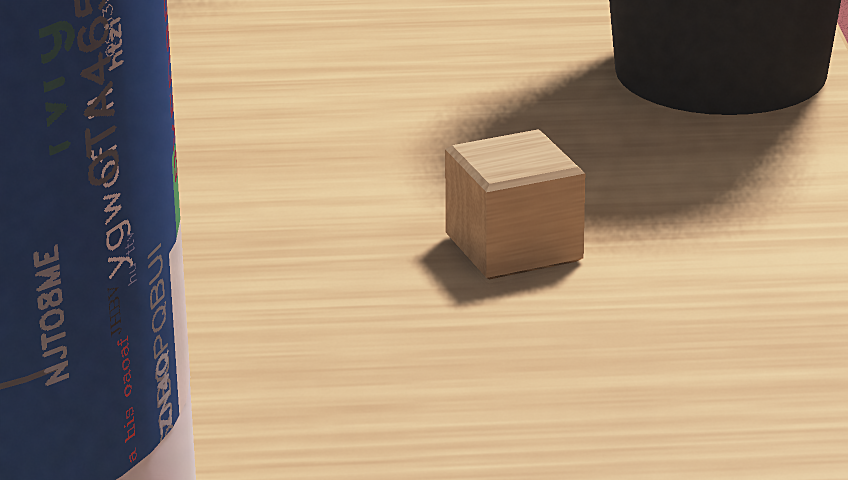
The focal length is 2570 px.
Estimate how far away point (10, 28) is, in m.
0.344
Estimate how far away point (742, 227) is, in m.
0.544
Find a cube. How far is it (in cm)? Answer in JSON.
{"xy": [514, 203], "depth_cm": 51.8}
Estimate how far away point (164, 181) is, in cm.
38.4
